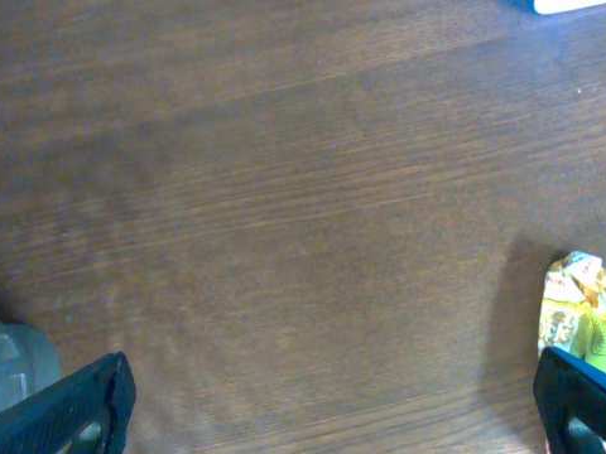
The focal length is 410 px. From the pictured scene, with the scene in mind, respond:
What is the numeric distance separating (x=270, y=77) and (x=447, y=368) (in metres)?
0.25

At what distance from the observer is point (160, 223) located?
1.051 ft

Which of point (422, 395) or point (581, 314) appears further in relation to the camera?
point (422, 395)

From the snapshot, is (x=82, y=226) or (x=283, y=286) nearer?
(x=283, y=286)

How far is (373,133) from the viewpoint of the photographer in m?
0.30

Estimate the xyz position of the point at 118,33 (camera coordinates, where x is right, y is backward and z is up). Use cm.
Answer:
(-15.2, -35.1, 16.1)

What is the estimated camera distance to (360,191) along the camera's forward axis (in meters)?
0.30

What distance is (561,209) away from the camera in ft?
0.90

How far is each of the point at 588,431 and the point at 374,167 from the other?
23.9cm

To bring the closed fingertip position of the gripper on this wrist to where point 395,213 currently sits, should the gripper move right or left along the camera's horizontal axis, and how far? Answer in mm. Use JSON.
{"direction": "right", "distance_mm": 60}

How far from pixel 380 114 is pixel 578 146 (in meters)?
0.14

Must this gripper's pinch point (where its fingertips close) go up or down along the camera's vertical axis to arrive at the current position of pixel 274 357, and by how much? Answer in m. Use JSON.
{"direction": "down", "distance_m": 0.058}

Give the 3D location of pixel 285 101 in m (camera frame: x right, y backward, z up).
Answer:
(-0.013, -0.319, 0.097)

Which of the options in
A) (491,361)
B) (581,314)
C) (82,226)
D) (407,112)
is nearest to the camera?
(581,314)

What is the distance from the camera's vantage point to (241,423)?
0.947 ft

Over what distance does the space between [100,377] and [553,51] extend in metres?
0.35

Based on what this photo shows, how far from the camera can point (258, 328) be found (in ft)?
0.97

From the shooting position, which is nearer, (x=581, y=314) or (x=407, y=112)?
(x=581, y=314)

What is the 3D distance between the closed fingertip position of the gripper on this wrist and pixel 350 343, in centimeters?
19.7

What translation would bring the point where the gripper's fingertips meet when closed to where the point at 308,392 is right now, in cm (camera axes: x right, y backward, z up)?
(-0.3, -18.9, -8.1)

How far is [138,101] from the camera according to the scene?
1.113 feet

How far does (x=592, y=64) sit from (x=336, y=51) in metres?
0.19

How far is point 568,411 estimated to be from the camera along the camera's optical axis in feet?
0.26

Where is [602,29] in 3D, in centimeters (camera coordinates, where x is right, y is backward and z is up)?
(22.4, -28.6, 14.8)

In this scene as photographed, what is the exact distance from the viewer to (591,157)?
275 mm

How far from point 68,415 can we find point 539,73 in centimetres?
33.9

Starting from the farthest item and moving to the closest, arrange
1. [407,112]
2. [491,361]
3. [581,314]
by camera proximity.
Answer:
[407,112]
[491,361]
[581,314]
